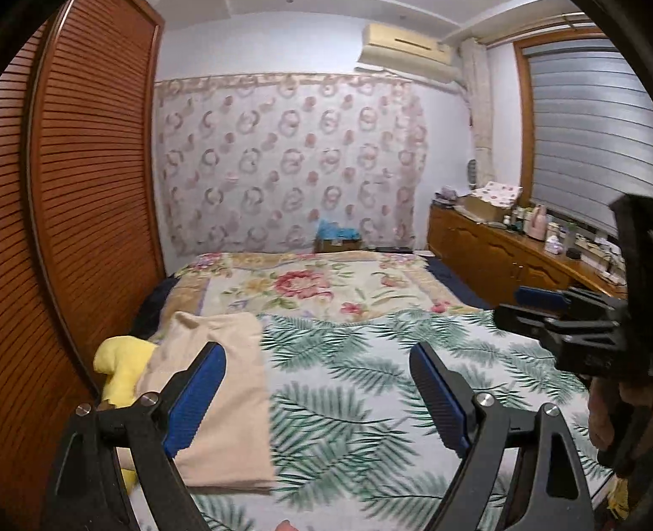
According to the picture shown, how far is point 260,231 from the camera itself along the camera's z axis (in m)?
2.056

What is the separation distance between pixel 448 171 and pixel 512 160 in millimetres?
652

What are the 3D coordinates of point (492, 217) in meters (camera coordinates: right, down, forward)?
(1.158, -0.351, 1.551)

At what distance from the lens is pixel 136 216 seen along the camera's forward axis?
86.1 cm

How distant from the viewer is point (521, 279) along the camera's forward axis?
1.232 metres

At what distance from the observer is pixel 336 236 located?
6.636ft

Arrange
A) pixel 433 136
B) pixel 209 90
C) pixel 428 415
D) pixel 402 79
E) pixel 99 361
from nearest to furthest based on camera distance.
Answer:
1. pixel 428 415
2. pixel 99 361
3. pixel 209 90
4. pixel 402 79
5. pixel 433 136

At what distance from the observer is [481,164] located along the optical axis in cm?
179.8

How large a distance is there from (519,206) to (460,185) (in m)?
0.720

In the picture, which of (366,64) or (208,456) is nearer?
(208,456)

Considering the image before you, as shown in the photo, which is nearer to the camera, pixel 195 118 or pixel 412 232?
pixel 195 118

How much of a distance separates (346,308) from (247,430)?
78.7 centimetres

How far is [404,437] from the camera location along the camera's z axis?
242 millimetres

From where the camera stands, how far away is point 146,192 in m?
0.929

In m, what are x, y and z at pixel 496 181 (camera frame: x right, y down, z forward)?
(1.421, -0.719, 1.772)

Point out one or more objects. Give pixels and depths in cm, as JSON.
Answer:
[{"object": "folded beige cloth", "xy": [235, 375], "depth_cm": 30.6}, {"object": "bed", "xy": [386, 375], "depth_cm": 33.8}]

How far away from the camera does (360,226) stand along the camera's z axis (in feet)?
7.128

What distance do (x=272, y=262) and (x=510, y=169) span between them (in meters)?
1.915
